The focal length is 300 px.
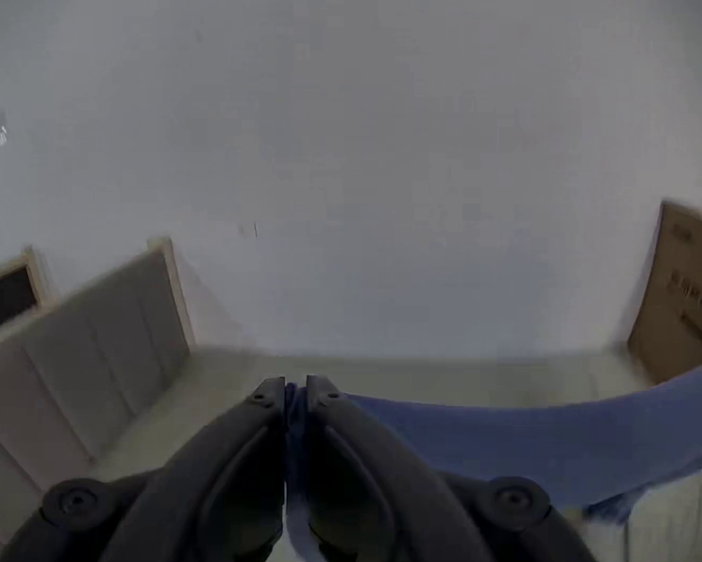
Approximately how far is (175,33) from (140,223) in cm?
56.2

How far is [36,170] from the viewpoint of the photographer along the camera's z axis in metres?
0.65

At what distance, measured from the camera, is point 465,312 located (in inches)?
30.82

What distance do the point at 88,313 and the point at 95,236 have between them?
18.82 inches

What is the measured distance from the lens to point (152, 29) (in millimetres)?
498

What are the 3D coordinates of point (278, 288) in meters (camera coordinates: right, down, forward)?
(-0.191, 0.021, 0.789)

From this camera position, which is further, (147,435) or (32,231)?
(32,231)

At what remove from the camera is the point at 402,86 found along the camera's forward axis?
1.883 feet

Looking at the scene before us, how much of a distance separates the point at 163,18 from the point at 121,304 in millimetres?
779

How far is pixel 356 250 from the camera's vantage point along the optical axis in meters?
0.73

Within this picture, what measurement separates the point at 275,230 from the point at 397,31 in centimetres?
56.3

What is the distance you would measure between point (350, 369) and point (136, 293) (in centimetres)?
59.2

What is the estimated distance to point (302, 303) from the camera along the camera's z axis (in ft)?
2.63

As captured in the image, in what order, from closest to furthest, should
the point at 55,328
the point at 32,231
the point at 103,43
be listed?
the point at 55,328, the point at 103,43, the point at 32,231

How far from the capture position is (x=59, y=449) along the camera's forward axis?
0.34 metres

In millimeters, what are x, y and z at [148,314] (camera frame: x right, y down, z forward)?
(-511, 96, 653)

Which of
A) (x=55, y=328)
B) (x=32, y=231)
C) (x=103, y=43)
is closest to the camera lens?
(x=55, y=328)

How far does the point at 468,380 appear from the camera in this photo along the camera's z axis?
0.75 m

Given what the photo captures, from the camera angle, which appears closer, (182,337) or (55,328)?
(55,328)

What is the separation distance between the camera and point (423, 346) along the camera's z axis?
0.83 m

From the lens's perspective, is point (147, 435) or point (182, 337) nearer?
point (147, 435)

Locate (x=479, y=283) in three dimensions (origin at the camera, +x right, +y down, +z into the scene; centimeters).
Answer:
(33.2, 1.1, 74.7)

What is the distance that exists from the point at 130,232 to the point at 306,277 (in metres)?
0.56
